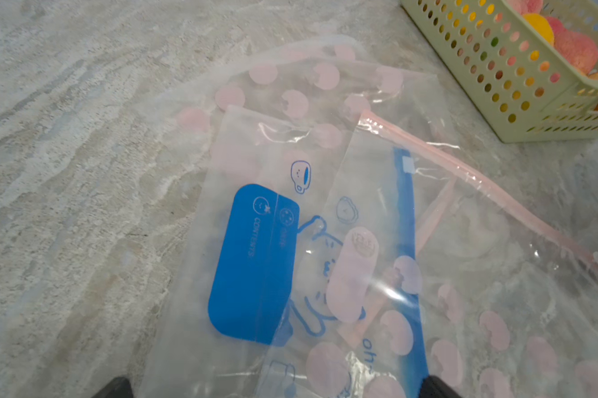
range to the pale green perforated basket (centimetres): 34.8
the blue label width, estimated (centimetres): 4.5
length estimate for the blue label (centimetres): 9.0
